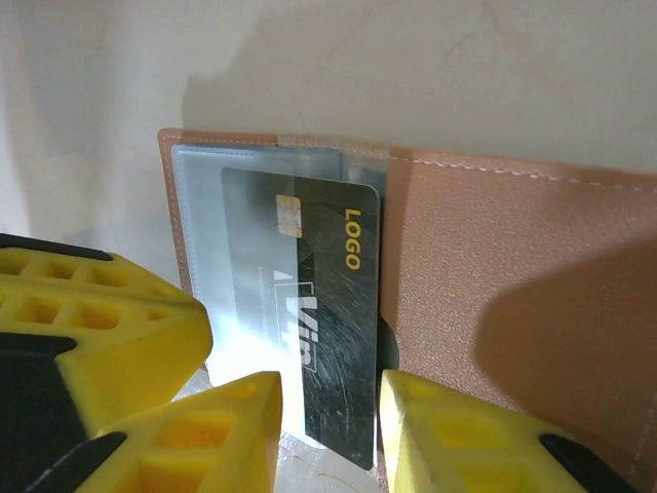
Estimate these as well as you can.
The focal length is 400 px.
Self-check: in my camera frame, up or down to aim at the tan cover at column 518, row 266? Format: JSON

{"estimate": "up"}

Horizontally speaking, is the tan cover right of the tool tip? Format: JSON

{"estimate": true}

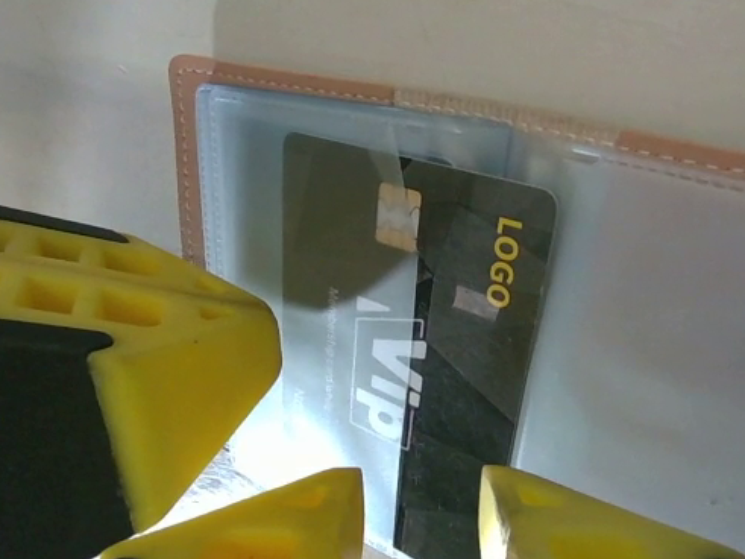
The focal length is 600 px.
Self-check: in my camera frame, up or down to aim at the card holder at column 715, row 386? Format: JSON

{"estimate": "up"}

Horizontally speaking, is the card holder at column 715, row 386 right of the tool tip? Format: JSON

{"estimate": true}

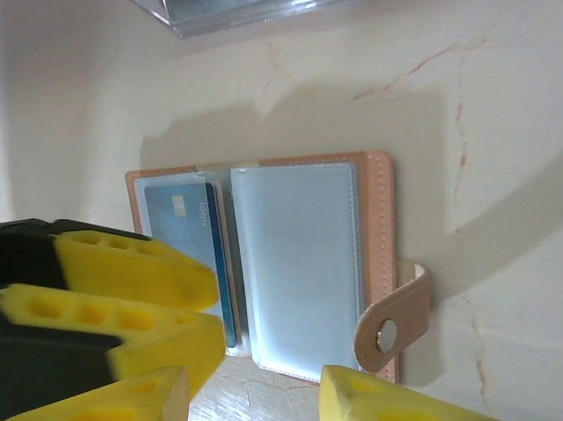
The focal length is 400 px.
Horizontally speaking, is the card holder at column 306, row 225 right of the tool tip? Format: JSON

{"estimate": true}

